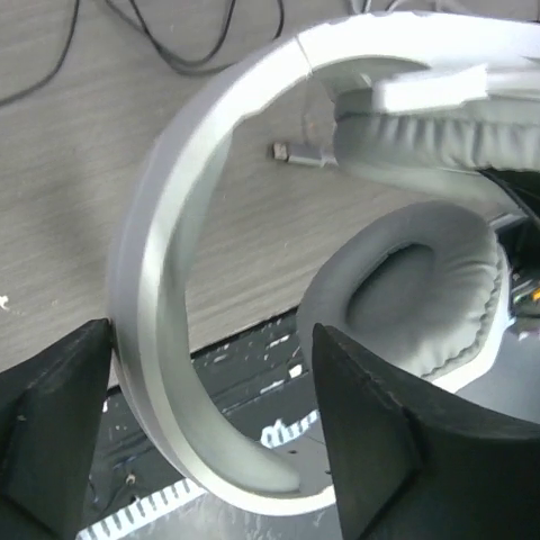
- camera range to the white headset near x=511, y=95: 5 in
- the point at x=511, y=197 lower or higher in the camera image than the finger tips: higher
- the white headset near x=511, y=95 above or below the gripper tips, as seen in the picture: above
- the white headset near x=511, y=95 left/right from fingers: 3 in right
